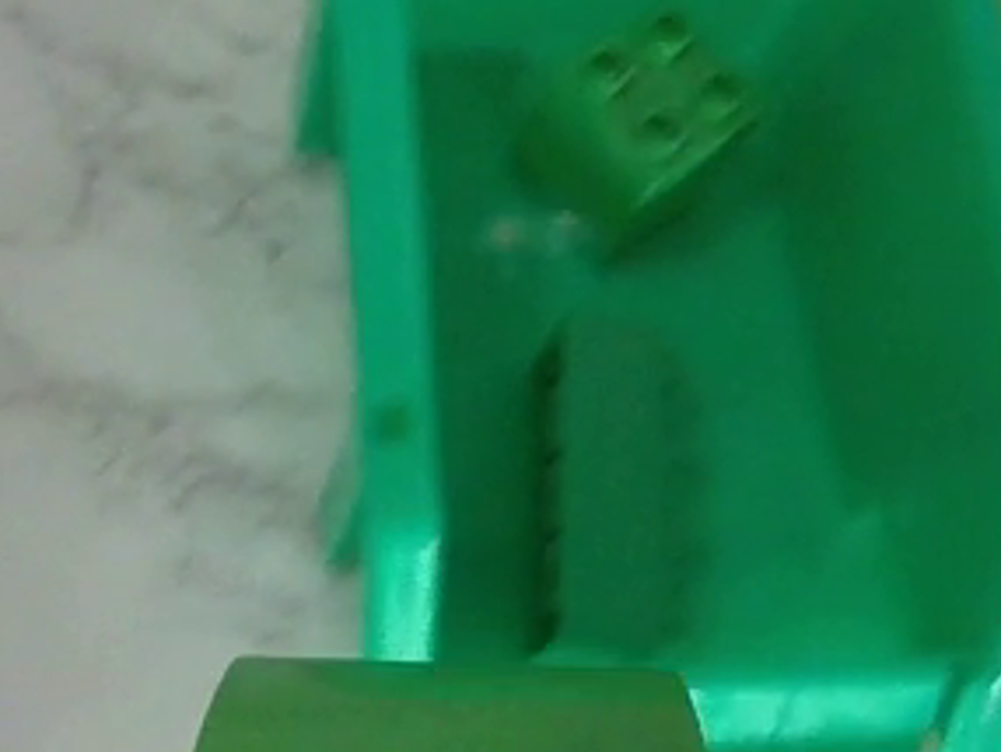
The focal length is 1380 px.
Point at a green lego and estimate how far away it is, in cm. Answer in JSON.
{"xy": [631, 117], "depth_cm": 26.5}
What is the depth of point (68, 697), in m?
0.26
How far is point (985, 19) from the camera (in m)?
0.24
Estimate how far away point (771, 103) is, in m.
0.31
